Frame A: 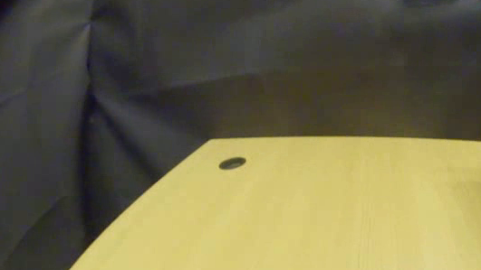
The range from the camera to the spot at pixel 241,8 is 634 millimetres.
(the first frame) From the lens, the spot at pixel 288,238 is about 338 millimetres away.
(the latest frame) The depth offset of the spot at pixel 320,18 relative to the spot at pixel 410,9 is 92 millimetres.
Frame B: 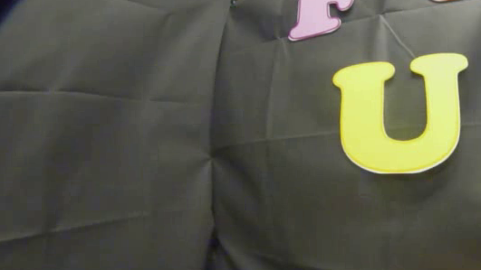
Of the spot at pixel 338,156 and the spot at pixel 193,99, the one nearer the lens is the spot at pixel 338,156.
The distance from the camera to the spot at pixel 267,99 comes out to 899 millimetres.
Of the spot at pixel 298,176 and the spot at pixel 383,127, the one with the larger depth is the spot at pixel 298,176.
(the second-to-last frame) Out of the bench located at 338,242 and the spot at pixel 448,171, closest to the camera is the bench located at 338,242.
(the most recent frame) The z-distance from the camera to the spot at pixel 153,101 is 934 millimetres.
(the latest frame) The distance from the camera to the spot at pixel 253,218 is 889 millimetres.
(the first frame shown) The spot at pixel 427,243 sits 257 millimetres from the camera.
